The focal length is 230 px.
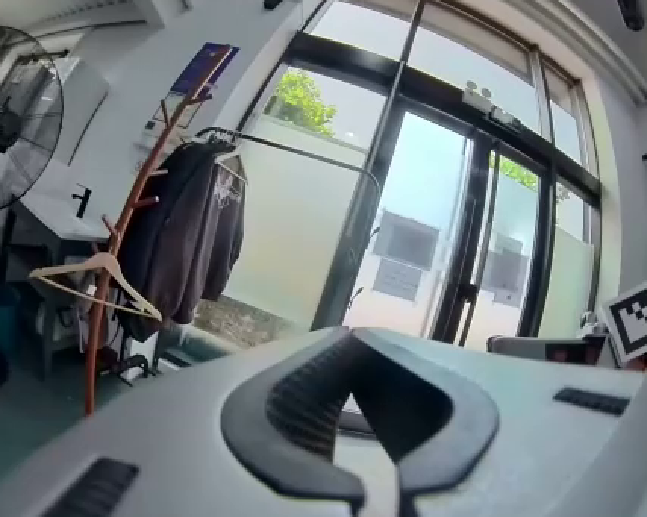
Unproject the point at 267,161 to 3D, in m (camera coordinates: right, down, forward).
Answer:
(-0.398, -0.654, 1.467)

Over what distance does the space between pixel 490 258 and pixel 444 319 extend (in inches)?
22.98

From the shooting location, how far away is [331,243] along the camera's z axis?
57.97 inches

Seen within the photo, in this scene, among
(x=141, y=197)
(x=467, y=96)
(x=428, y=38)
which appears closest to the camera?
(x=141, y=197)

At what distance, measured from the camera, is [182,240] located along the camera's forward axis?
2.681 feet

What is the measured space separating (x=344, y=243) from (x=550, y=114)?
265.7 centimetres

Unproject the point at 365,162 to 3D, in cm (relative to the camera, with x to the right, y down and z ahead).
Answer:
(27.0, -61.6, 137.1)

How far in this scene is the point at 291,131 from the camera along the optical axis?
4.871 ft

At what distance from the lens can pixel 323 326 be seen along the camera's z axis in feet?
4.62

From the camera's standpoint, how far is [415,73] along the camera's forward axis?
1.38m

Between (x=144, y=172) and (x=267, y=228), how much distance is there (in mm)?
885

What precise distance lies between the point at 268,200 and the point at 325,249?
488 mm

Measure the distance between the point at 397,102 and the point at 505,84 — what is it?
1.55 metres

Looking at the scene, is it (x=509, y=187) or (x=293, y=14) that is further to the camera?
(x=509, y=187)

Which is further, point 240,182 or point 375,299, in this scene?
point 375,299

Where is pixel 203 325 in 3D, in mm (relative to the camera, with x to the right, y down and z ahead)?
(-811, 468, 1499)

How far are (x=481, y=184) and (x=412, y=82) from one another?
986mm

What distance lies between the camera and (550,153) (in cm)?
140.1

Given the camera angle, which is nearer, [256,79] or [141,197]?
[141,197]

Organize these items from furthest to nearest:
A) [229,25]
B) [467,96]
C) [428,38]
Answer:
[428,38], [467,96], [229,25]

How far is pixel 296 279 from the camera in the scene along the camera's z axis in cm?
147.0

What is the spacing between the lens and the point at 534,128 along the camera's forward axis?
1.55 meters

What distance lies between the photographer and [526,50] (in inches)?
62.66
